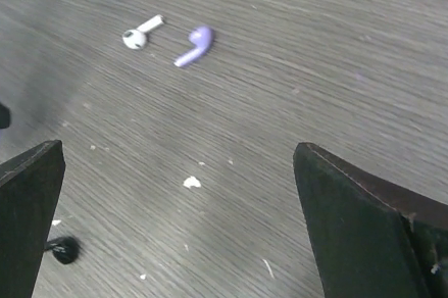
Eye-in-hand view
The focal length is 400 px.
Give the lateral move that would center the gripper on the lilac earbud at (x=201, y=37). A rough figure will do. Tell me briefly. Answer: 14 mm right, more or less.
Still short of the lilac earbud at (x=201, y=37) after the jaws advance 150 mm straight ahead? (Y/N) Answer: N
